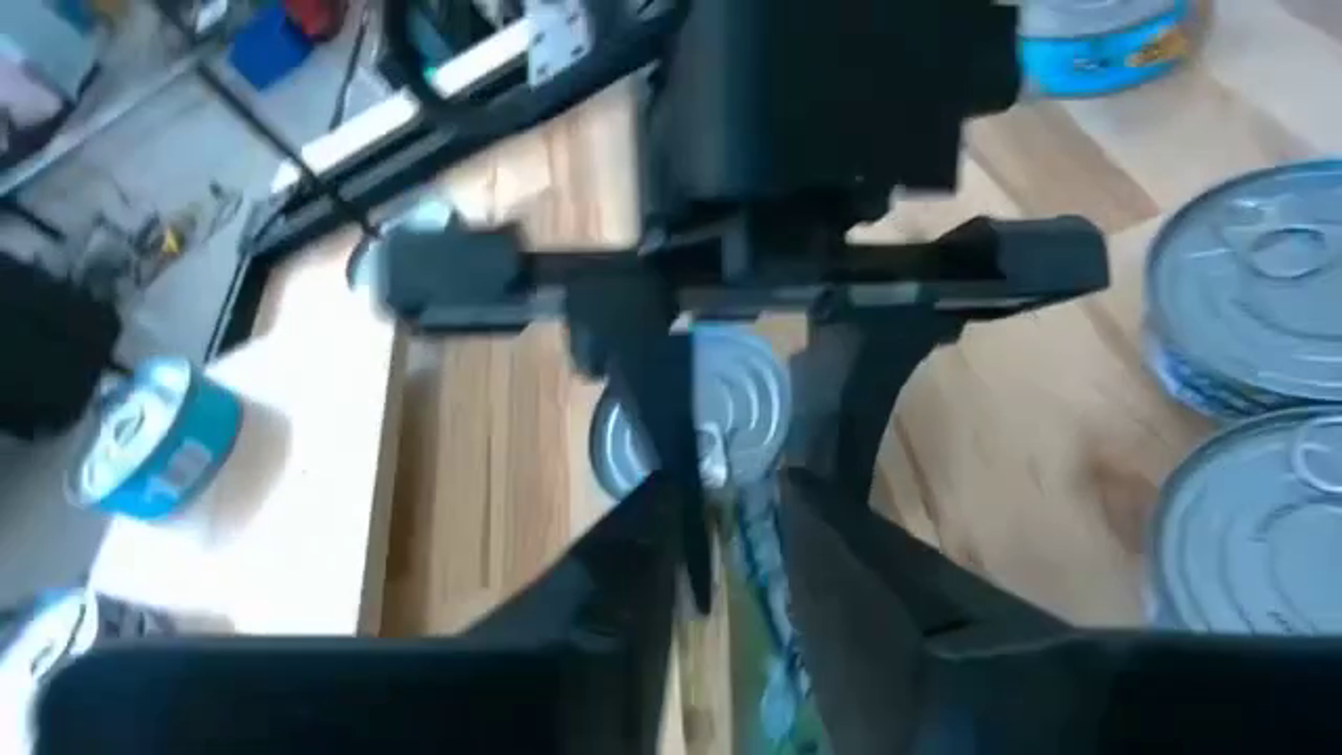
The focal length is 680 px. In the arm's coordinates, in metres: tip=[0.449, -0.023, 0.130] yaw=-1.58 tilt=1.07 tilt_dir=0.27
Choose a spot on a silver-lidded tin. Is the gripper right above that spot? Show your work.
Silver-lidded tin: at (1246, 250)
Where the gripper would land: (911, 689)
Gap right in the picture ≈ 0.127 m
Gap up in the picture ≈ 0.104 m
Picture right, in the arm's axes = (cos(yaw), sin(yaw)) = (cos(-1.58), sin(-1.58)) = (-0.009, -1.000)
Picture up, in the arm's axes = (-sin(yaw), cos(yaw)) = (1.000, -0.009)
Move = gap right × picture right + gap up × picture up = 0.127 × (-0.009, -1.000) + 0.104 × (1.000, -0.009) = (0.103, -0.128) m
New position = tip + move = (0.449, -0.023) + (0.103, -0.128) = (0.552, -0.151) m
Distance to move = √(0.103² + (-0.128)²) = 0.164 m
Lined up (within 0.02 m)? 0.164 ≥ 0.02, so no
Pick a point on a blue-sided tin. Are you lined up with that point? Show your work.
Blue-sided tin: at (170, 422)
Where the gripper would land: (911, 689)
Gap right in the picture ≈ -0.318 m
Gap up in the picture ≈ 0.137 m
Picture right, in the arm's axes = (cos(yaw), sin(yaw)) = (cos(-1.58), sin(-1.58)) = (-0.009, -1.000)
Picture up, in the arm's axes = (-sin(yaw), cos(yaw)) = (1.000, -0.009)
Move = gap right × picture right + gap up × picture up = -0.318 × (-0.009, -1.000) + 0.137 × (1.000, -0.009) = (0.140, 0.317) m
New position = tip + move = (0.449, -0.023) + (0.140, 0.317) = (0.589, 0.294) m
Distance to move = √(0.140² + 0.317²) = 0.347 m
Lined up (within 0.02 m)? 0.347 ≥ 0.02, so no
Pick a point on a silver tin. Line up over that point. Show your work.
Silver tin: at (743, 389)
Where the gripper would land: (911, 689)
Gap right in the picture ≈ -0.034 m
Gap up in the picture ≈ 0.103 m
Picture right, in the arm's axes = (cos(yaw), sin(yaw)) = (cos(-1.58), sin(-1.58)) = (-0.009, -1.000)
Picture up, in the arm's axes = (-sin(yaw), cos(yaw)) = (1.000, -0.009)
Move = gap right × picture right + gap up × picture up = -0.034 × (-0.009, -1.000) + 0.103 × (1.000, -0.009) = (0.103, 0.033) m
New position = tip + move = (0.449, -0.023) + (0.103, 0.033) = (0.552, 0.010) m
Distance to move = √(0.103² + 0.033²) = 0.108 m
Lined up before the move (within 0.02 m)? 0.108 ≥ 0.02, so no
